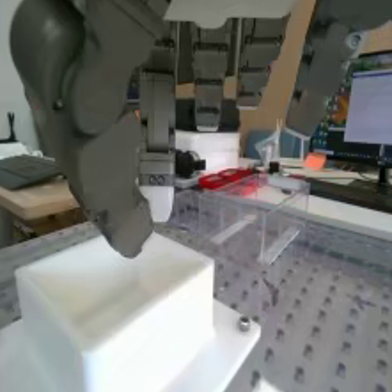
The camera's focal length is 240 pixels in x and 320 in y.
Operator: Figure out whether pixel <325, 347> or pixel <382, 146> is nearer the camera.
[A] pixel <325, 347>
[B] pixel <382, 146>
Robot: A
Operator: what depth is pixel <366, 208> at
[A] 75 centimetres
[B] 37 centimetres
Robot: A
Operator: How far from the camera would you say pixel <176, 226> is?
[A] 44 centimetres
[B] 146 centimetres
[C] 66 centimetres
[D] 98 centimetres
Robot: A
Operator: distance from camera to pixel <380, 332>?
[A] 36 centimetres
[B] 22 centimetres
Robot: B
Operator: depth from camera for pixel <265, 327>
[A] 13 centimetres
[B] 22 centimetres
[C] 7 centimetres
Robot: B
